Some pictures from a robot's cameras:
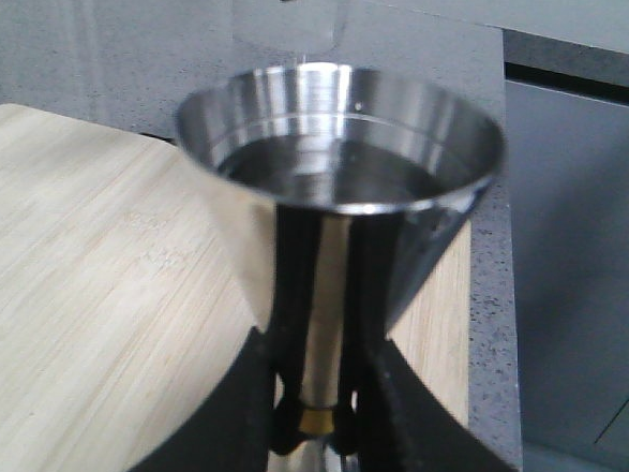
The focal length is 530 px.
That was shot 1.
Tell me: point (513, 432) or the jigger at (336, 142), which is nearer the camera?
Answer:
The jigger at (336, 142)
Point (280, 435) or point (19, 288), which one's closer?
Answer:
Point (280, 435)
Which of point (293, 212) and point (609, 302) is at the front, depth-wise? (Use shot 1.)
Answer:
Point (293, 212)
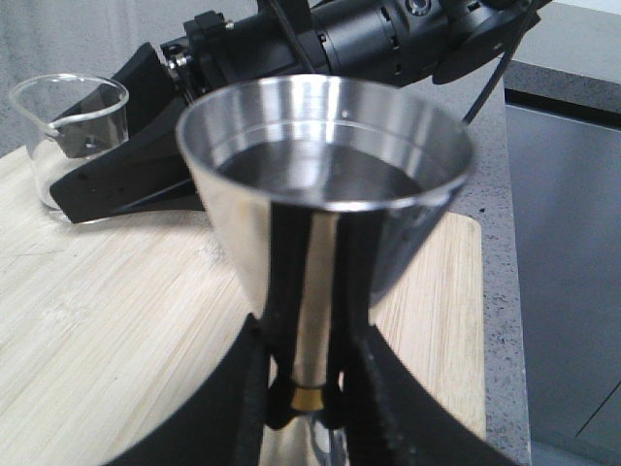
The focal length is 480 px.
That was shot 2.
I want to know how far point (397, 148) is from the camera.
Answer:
10.6 cm
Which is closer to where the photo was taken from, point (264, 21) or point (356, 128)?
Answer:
Point (356, 128)
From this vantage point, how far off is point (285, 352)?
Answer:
8.9 cm
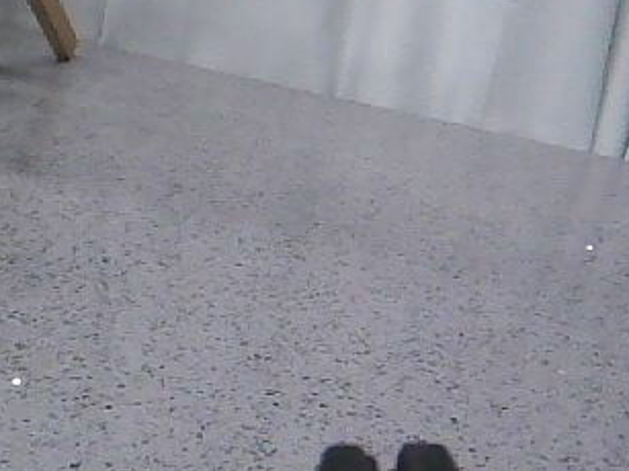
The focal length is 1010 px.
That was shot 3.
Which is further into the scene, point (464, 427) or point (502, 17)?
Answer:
Point (502, 17)
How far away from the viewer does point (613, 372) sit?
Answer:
42.6 cm
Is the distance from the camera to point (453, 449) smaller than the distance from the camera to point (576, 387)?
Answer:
Yes
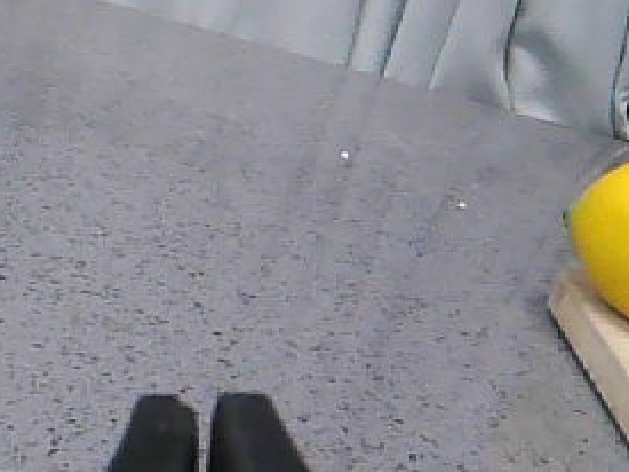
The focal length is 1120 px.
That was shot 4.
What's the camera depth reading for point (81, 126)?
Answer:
50.9 cm
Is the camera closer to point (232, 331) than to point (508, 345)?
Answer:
Yes
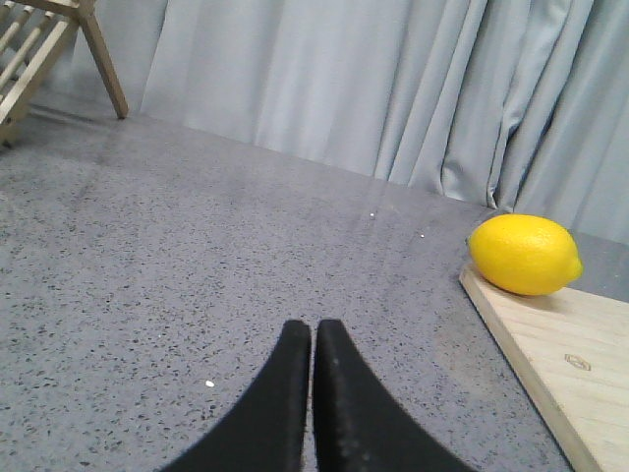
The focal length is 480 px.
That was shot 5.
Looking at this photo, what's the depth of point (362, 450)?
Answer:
6.6 cm
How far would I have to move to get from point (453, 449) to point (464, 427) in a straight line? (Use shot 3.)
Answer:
1.5 cm
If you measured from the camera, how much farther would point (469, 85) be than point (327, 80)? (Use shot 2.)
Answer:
44.6 cm
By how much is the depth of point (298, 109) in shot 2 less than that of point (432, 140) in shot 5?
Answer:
64.1 cm
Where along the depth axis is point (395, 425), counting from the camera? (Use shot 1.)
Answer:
7.7 cm
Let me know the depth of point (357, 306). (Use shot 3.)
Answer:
44.4 cm
